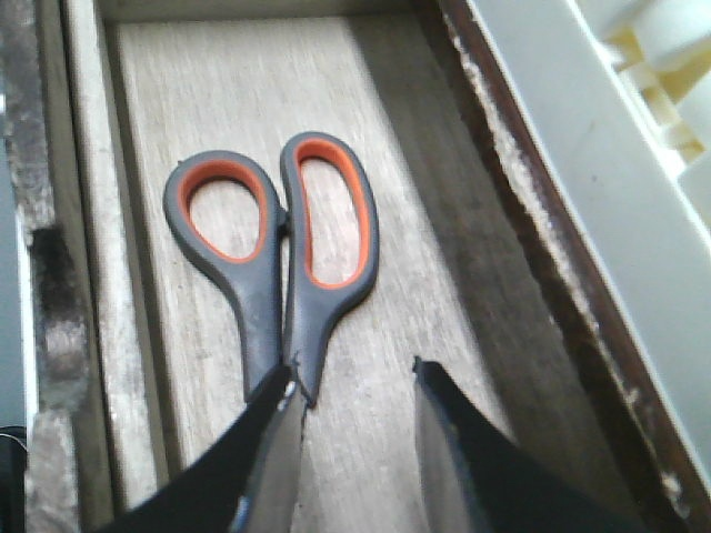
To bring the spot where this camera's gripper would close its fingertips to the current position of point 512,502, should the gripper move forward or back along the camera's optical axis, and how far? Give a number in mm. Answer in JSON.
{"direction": "back", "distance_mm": 50}

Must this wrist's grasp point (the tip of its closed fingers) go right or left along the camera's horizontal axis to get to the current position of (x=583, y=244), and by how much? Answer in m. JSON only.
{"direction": "right", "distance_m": 0.051}

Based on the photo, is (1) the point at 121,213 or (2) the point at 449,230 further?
(2) the point at 449,230

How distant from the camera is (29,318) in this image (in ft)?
0.426

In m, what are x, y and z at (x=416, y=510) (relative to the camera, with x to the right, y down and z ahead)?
(0.018, 0.082, 0.176)

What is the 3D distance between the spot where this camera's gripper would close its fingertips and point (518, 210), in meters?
0.062

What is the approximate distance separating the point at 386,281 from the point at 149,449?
0.338 ft

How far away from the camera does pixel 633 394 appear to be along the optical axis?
0.116 m

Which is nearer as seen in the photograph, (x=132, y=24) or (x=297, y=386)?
(x=297, y=386)

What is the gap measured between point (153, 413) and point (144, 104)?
12.8 cm

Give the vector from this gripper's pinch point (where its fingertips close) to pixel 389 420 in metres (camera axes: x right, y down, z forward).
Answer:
(0.009, 0.025, 0.069)

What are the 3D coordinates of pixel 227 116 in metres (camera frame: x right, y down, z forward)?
(-0.054, -0.057, 0.224)

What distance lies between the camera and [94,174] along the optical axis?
0.523 ft

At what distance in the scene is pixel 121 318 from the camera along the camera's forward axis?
0.475 feet

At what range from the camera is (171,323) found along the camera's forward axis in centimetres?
18.4

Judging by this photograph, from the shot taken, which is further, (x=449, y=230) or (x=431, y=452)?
(x=449, y=230)

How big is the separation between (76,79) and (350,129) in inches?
4.15

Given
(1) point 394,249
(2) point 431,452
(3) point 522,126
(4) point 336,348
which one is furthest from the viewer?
(1) point 394,249

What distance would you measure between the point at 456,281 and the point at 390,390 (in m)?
0.051

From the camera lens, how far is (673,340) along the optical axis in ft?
0.356

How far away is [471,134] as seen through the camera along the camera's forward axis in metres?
0.151

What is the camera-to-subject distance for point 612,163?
0.383 feet

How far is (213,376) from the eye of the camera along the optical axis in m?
0.180

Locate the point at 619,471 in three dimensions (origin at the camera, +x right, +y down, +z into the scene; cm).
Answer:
(5.7, 4.8, 12.1)

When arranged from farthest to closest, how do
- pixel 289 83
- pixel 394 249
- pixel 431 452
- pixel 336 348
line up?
pixel 289 83 → pixel 394 249 → pixel 336 348 → pixel 431 452

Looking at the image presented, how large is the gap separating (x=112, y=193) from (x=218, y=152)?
5.4 cm

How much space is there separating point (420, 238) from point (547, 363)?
0.223 feet
